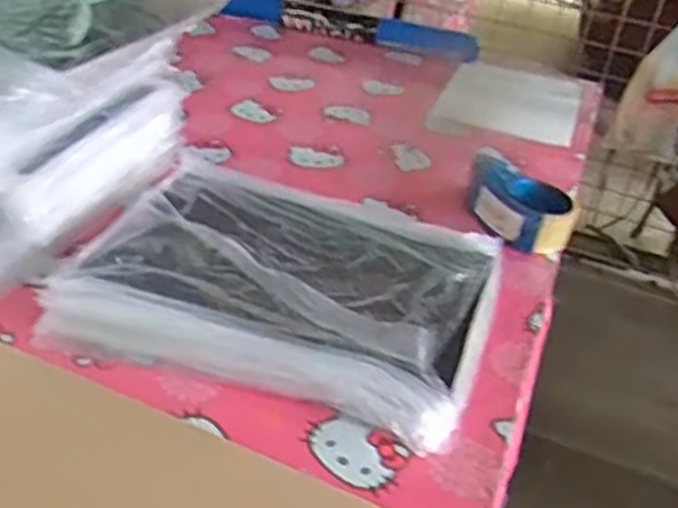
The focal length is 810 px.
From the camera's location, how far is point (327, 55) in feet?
5.002

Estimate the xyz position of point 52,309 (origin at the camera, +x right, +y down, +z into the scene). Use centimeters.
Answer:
(-26.3, 5.1, 73.6)

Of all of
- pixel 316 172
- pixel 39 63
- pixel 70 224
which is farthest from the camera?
pixel 316 172

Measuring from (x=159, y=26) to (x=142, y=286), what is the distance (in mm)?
243

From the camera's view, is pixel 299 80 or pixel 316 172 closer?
pixel 316 172

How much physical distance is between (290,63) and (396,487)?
3.235ft

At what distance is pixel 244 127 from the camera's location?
116.5 cm

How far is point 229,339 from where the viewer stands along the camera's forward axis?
72.4cm

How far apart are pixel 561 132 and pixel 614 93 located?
20.4 cm

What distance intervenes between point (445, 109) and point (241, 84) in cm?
35.2

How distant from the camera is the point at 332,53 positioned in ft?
5.019

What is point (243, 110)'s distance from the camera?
4.152ft

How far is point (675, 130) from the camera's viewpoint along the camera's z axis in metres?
1.444

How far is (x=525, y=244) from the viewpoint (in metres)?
0.990

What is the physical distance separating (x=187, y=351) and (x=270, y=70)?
836mm

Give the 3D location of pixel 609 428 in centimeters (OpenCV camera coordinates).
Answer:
(60.9, 39.3, 184.5)

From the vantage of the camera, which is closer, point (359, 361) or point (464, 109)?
point (359, 361)

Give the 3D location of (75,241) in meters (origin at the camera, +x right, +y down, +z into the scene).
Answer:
(-0.283, -0.014, 0.862)

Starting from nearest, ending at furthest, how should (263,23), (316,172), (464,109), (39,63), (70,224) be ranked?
(39,63), (70,224), (316,172), (464,109), (263,23)

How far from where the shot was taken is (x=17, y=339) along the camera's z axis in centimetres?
75.1

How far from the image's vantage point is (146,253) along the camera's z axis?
79.7cm

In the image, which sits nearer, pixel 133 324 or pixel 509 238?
pixel 133 324

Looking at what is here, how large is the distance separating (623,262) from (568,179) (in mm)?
562
